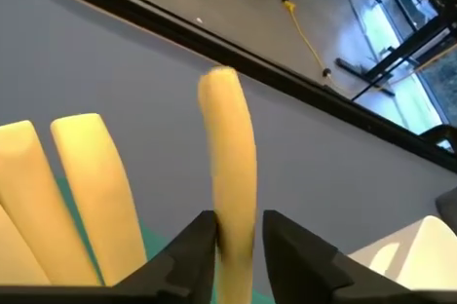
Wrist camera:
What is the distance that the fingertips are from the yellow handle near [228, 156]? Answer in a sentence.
Measured from the fingertips, the yellow handle near [228, 156] is 29 mm away.
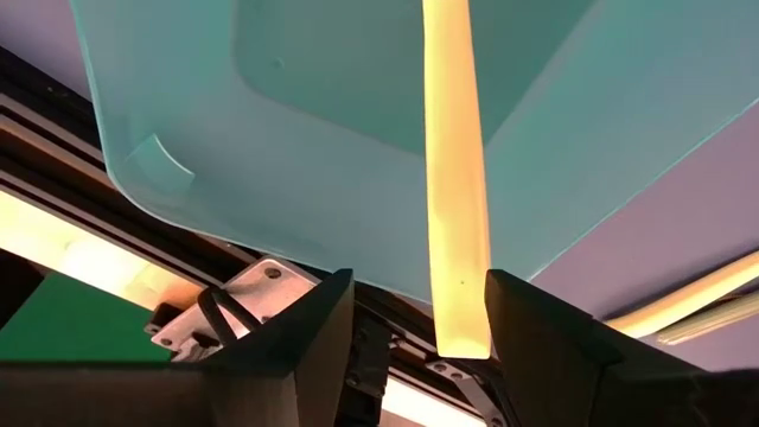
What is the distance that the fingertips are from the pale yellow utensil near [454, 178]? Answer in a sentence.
Measured from the fingertips, the pale yellow utensil near [454, 178] is 32 mm away.
